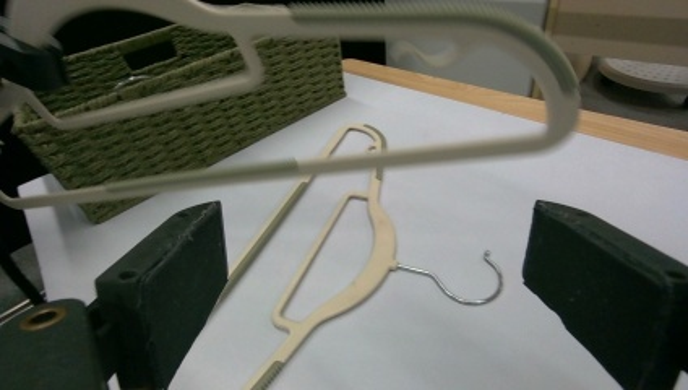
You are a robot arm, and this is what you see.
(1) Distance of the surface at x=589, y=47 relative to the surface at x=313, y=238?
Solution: 137.5 cm
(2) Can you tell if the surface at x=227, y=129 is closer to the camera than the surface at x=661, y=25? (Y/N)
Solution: Y
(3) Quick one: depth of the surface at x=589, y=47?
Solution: 121.4 cm
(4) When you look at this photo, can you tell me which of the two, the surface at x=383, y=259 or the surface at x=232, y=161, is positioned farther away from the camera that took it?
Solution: the surface at x=232, y=161
